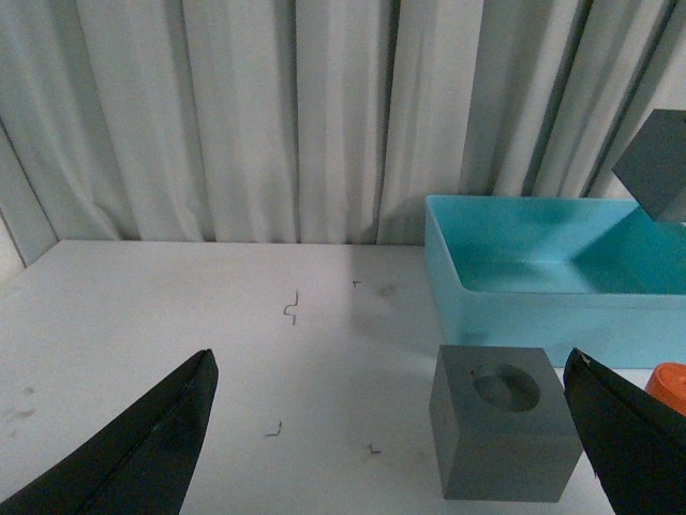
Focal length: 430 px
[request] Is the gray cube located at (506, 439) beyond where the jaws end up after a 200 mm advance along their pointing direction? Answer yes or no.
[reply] No
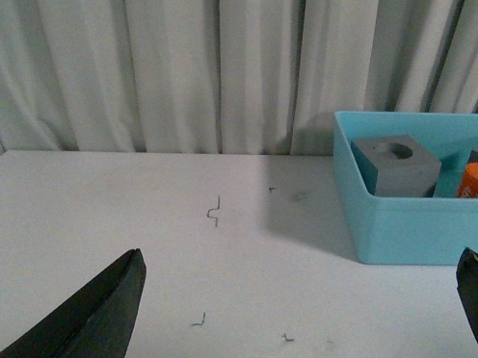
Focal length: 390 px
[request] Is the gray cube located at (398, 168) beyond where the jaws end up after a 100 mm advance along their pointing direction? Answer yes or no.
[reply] Yes
